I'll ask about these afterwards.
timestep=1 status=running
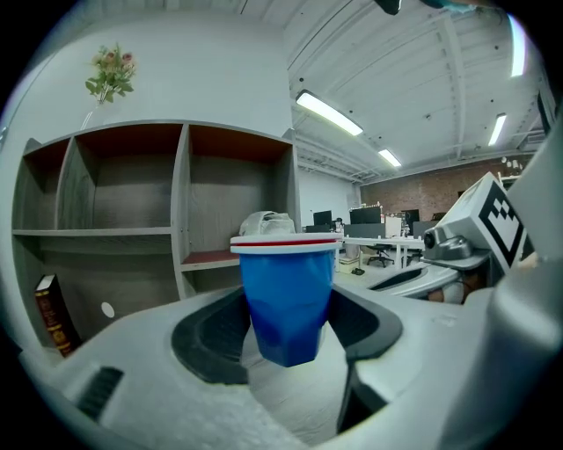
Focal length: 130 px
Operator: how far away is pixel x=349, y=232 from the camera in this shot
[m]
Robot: 2.5
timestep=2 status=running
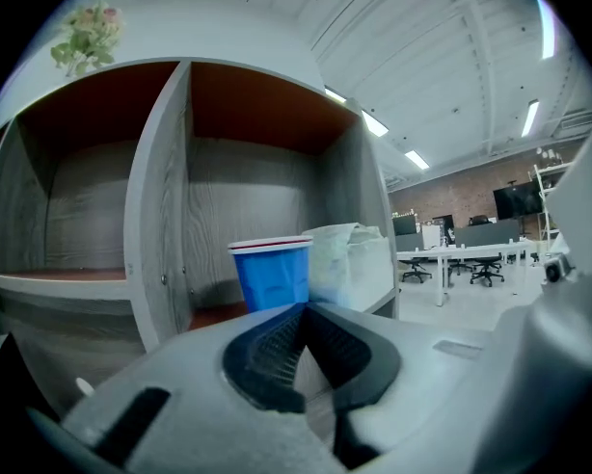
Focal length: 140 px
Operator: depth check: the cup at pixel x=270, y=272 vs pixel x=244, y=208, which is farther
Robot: pixel x=244, y=208
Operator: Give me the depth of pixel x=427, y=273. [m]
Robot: 2.7
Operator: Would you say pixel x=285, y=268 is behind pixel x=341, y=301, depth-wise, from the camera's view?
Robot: no
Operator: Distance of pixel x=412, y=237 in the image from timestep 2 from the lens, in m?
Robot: 1.8
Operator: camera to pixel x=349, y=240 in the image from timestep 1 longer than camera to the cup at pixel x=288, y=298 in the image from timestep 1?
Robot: yes
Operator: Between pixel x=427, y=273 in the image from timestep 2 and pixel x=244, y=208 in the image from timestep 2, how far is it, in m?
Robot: 4.1
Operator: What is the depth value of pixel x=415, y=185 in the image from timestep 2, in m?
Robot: 3.9
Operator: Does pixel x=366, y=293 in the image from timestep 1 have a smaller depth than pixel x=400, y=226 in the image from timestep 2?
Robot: yes
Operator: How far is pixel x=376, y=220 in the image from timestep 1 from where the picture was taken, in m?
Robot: 2.1
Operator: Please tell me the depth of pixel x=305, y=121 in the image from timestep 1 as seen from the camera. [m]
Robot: 2.0
